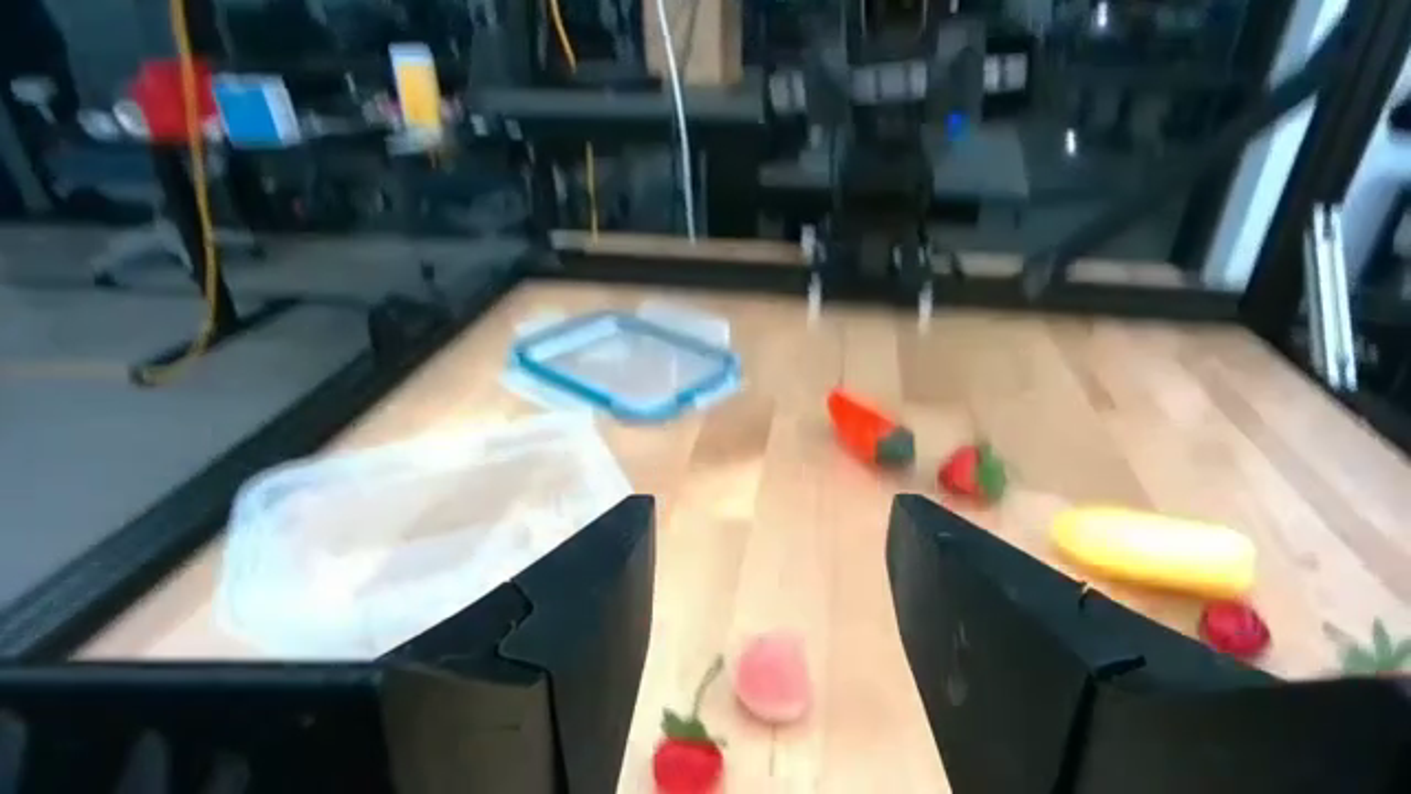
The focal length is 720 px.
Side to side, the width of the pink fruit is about 3.0 centimeters.
